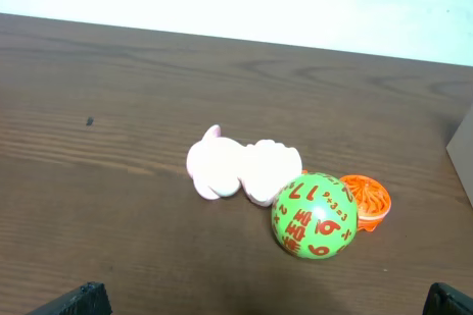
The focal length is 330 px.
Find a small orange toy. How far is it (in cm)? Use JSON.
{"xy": [369, 199], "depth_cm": 28.5}
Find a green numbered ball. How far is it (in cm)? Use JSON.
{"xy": [313, 216], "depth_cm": 22.7}
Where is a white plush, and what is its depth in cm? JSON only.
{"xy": [237, 167], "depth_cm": 28.4}
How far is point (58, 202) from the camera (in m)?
0.287
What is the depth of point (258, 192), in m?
0.274
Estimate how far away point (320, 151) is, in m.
0.371
